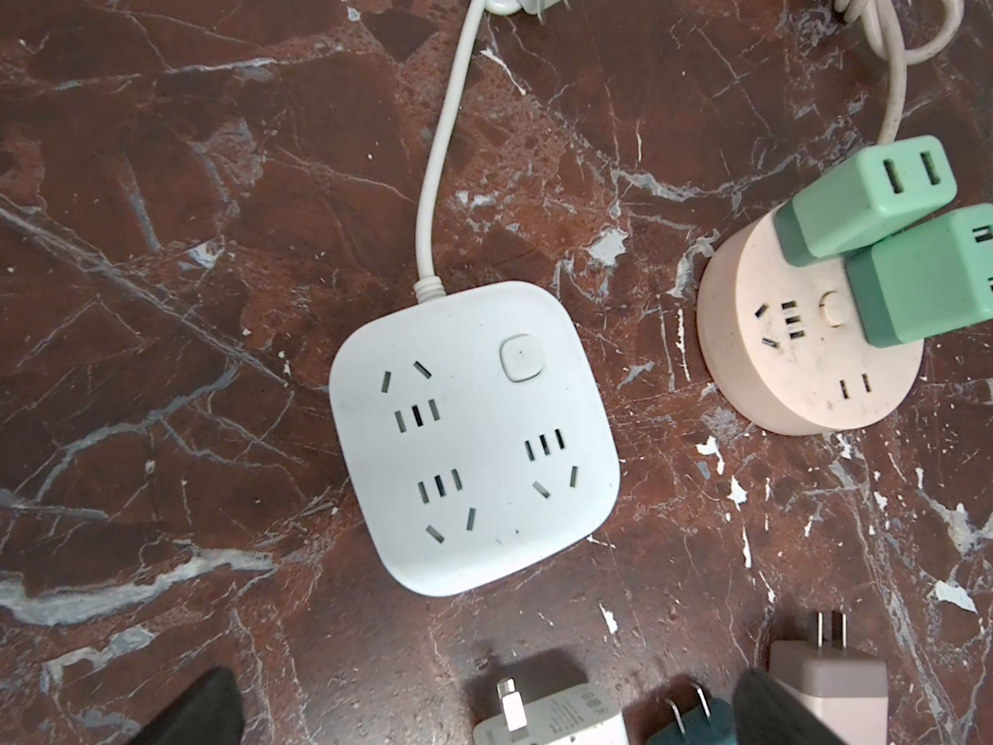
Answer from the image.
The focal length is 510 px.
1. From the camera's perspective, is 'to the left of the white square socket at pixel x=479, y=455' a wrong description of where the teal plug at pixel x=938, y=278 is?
Yes.
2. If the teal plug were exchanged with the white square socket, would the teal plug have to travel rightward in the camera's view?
No.
